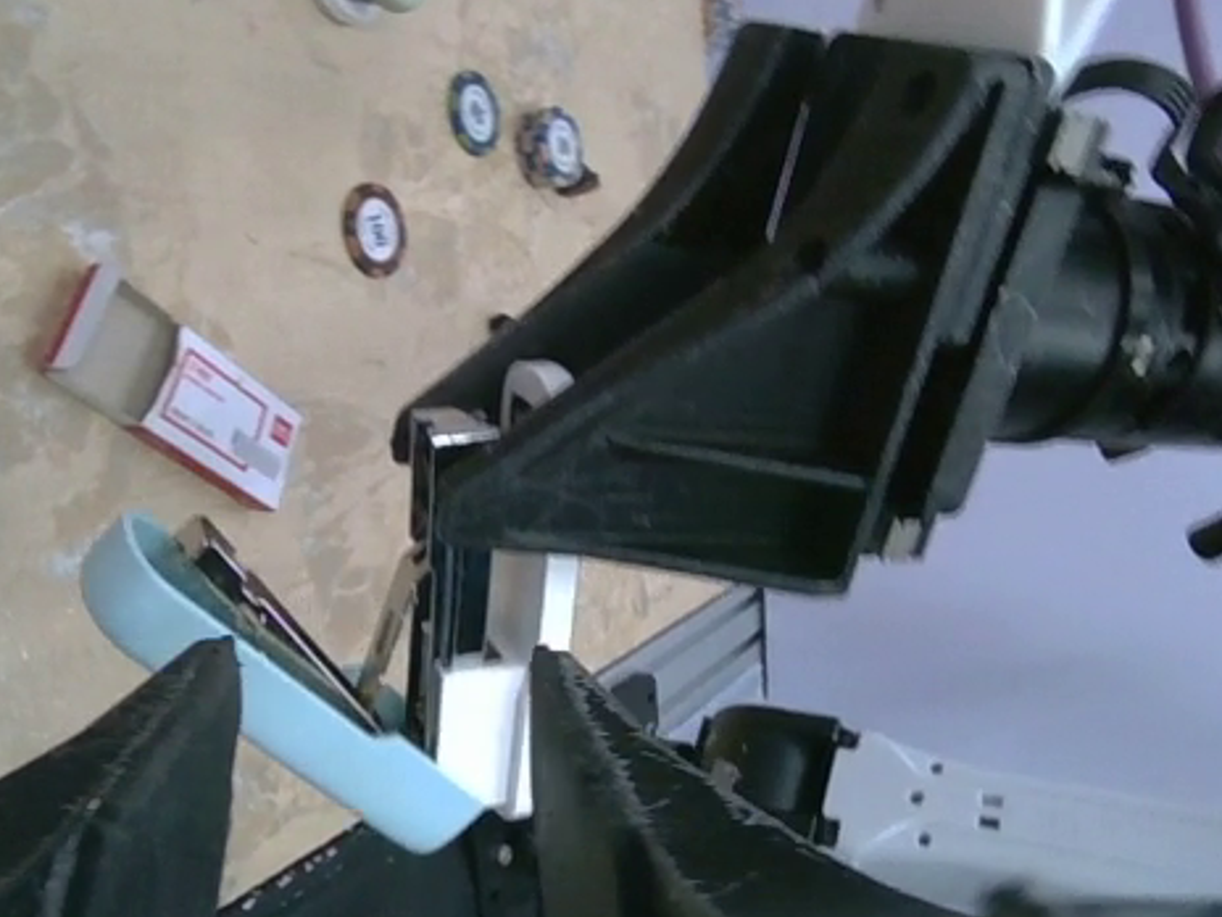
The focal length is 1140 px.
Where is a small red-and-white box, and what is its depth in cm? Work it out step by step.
Pixel: (135, 364)
Endpoints: (148, 441), (210, 346)
Size in pixels = √((210 - 148)² + (441 - 346)²) = 113 px
Actual size ≈ 4.0 cm
Depth = focal length × actual size / size in pixels = 1140 × 4.0 / 113 = 40.4 cm
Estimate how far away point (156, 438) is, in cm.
37.6
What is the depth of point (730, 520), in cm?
21.9
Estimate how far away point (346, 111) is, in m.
0.465
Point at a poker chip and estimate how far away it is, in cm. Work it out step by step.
Pixel: (375, 235)
Endpoints: (375, 185), (375, 275)
Size in pixels = 275 - 185 = 90 px
Actual size ≈ 3.8 cm
Depth = focal length × actual size / size in pixels = 1140 × 3.8 / 90 = 48.1 cm
